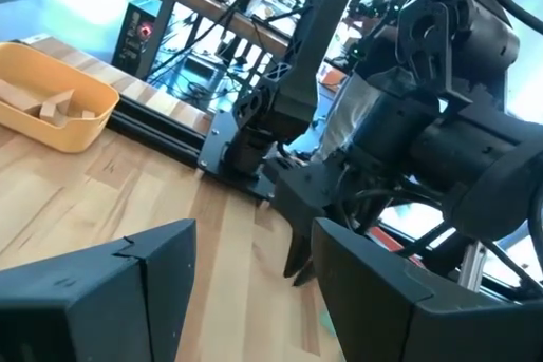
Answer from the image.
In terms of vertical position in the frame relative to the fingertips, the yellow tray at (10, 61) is further up.
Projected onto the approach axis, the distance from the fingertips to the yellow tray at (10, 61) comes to 14 inches.
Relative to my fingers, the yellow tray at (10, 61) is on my left.
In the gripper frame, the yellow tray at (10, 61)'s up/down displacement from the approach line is 2 inches up.
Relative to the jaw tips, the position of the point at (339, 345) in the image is lower.
